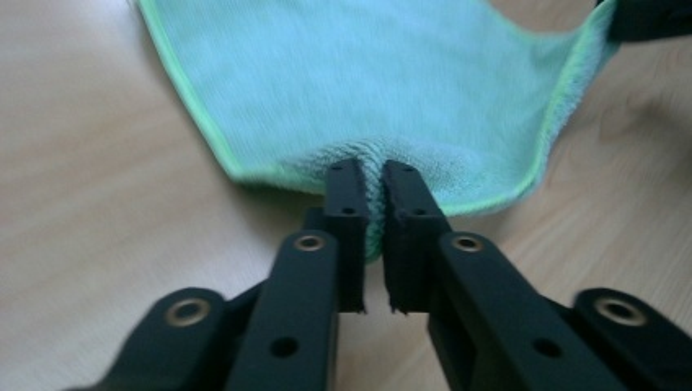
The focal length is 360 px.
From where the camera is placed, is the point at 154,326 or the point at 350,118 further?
the point at 350,118

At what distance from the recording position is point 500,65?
23.8 centimetres

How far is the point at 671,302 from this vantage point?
16.2 centimetres

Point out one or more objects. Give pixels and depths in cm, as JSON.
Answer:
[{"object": "bunched cloth", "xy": [368, 83], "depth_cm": 19.6}]

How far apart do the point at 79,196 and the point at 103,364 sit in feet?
0.199

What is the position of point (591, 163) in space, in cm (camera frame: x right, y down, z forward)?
(14.3, -1.9, 20.5)

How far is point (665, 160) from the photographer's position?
8.81 inches

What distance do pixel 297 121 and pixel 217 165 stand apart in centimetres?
4.4

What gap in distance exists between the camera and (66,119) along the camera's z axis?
0.142 metres

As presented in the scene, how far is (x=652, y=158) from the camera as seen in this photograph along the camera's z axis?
0.222m

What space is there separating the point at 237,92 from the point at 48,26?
94 mm

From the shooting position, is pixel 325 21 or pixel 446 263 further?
pixel 325 21

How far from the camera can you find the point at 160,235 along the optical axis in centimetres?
12.6

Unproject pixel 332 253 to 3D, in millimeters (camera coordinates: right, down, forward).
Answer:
(-3, 12, 72)

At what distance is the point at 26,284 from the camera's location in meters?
0.108

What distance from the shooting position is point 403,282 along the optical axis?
8.2 cm

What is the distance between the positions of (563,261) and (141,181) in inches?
7.21

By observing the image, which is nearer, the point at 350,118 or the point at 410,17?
the point at 350,118
